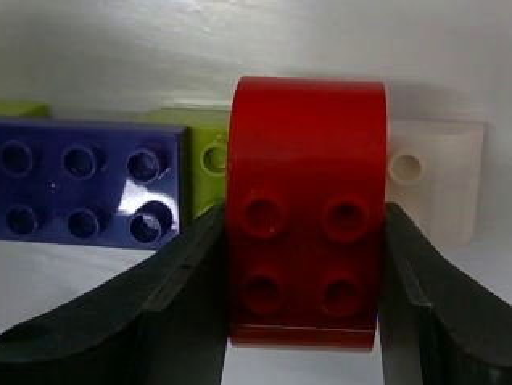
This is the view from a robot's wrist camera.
The vertical direction in the picture that takes the yellow-green brick at column 206, row 149 to the glossy red round-topped brick at column 303, row 224 is down.
The whitish brick at column 437, row 178 sits, compared with the yellow-green brick at column 206, row 149, to the right in the photo.
For it to be horizontally centred in the picture, the eight-stud purple-blue brick at column 60, row 178 would have to travel to the right.
